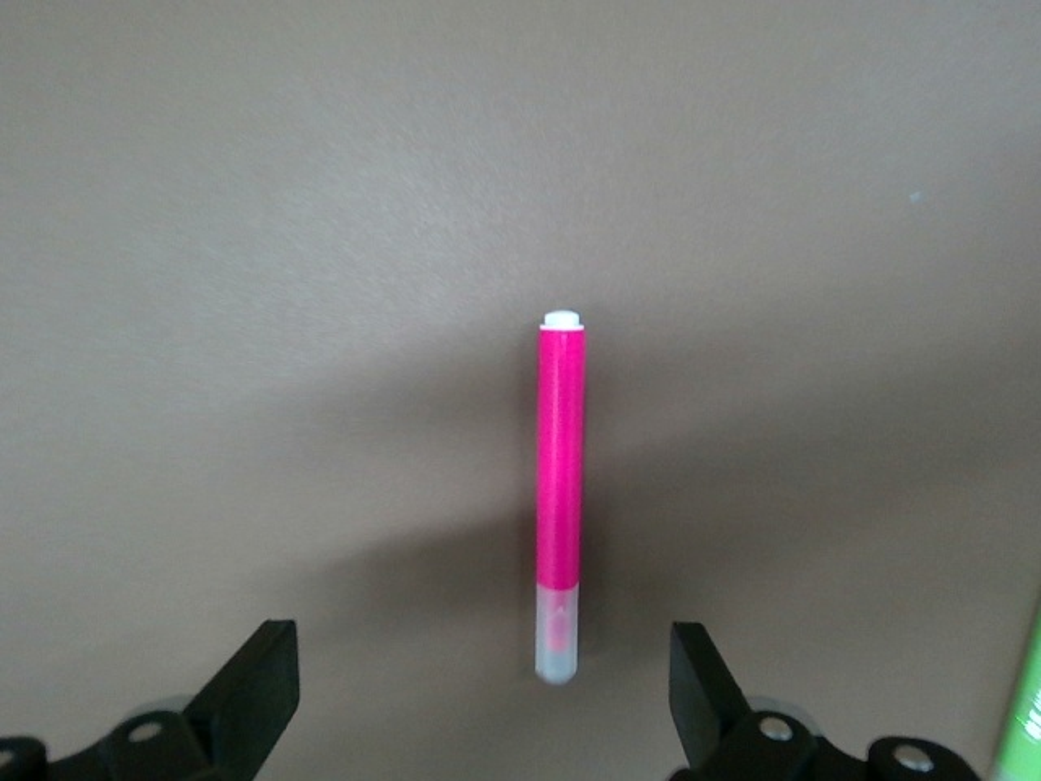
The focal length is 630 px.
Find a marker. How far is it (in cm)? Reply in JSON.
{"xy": [560, 472], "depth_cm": 21.5}
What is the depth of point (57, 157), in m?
0.20
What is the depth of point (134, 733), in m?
0.10
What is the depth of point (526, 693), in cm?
23.8
